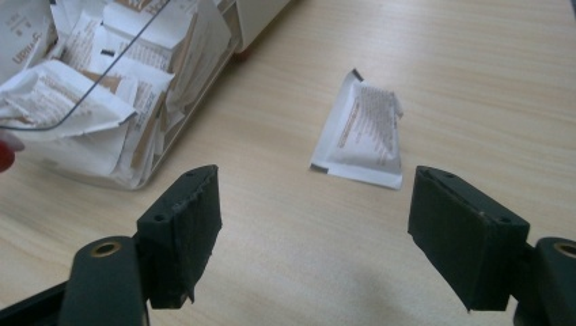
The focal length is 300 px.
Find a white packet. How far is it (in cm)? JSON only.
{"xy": [356, 152], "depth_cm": 16.1}
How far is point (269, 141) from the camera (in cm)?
17.7
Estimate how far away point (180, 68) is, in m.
0.154
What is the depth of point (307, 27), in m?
0.251
